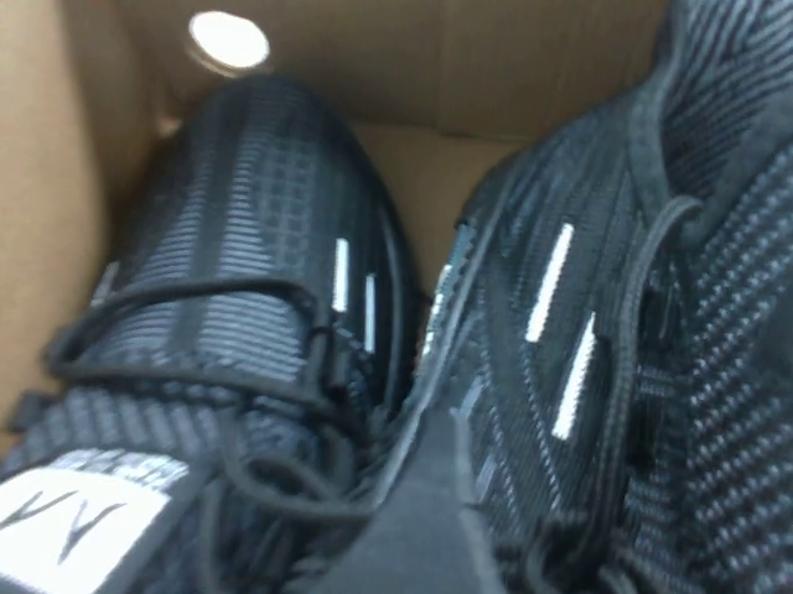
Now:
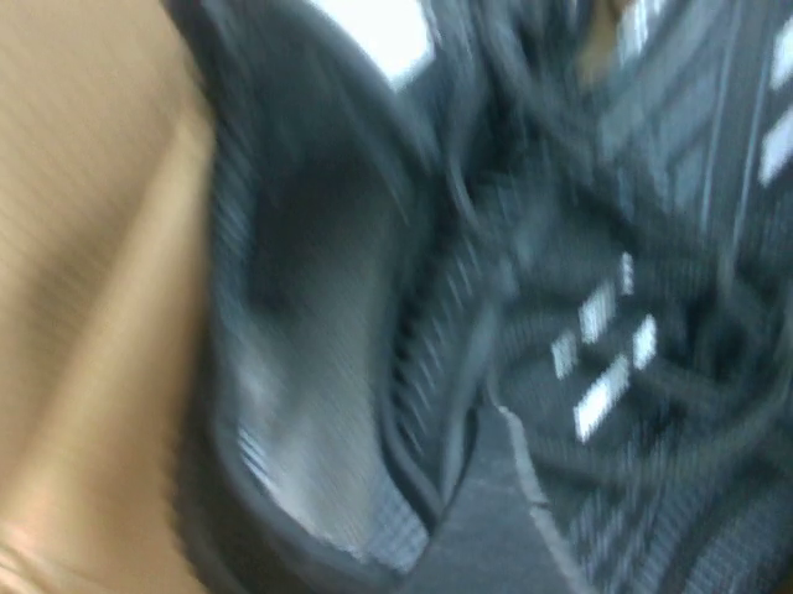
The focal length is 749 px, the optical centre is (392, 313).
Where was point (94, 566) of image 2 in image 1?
out of view
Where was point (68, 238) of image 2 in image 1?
out of view
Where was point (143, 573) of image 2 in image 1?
out of view
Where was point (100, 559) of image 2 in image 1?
out of view
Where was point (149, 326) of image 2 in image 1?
out of view
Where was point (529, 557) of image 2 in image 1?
on the gripper
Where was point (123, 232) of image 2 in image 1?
out of view
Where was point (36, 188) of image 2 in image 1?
out of view
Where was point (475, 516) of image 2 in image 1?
on the gripper
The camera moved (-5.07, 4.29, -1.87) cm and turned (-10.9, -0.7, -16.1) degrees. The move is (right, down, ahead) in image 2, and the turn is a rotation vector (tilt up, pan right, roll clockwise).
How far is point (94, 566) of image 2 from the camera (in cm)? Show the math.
Same point in image 1: out of view, so can't triangulate
Estimated depth ≈ 22.4 cm
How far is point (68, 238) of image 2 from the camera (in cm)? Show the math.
Same point in image 1: out of view, so can't triangulate
Estimated depth ≈ 19.2 cm
